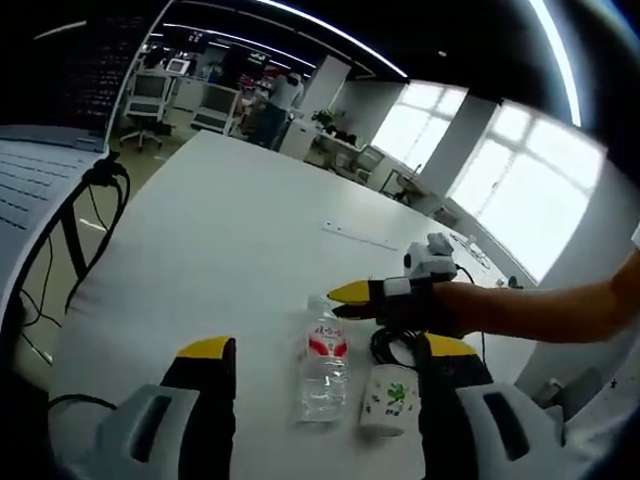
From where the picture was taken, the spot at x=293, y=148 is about 3.1 metres away.
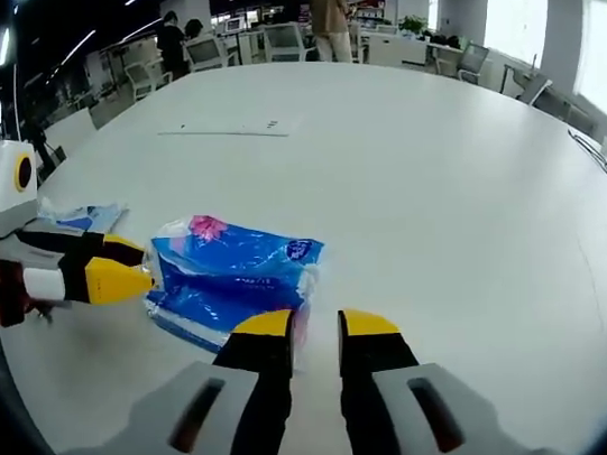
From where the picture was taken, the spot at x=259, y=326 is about 0.1 metres away.
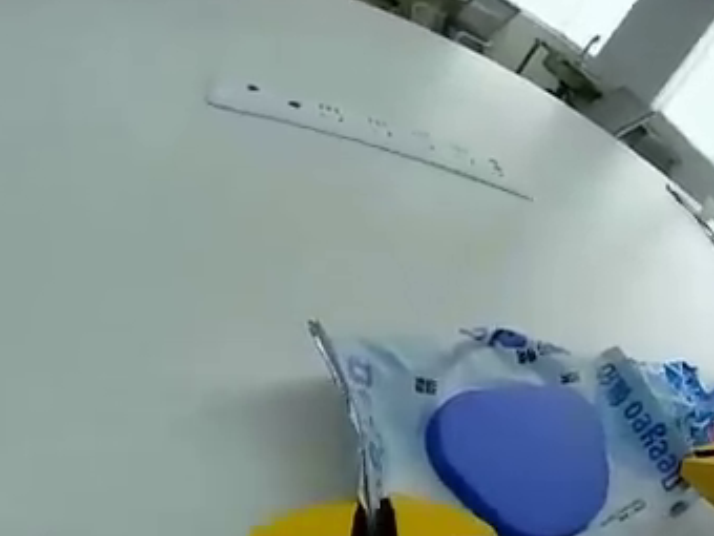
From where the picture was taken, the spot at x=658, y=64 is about 2.1 metres away.
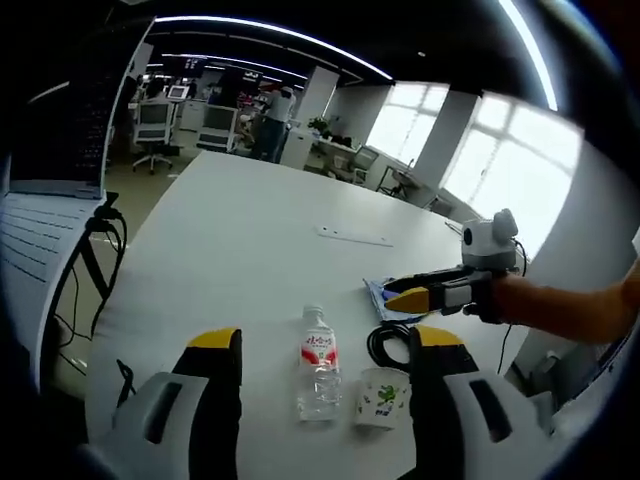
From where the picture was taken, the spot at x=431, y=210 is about 2.4 metres away.
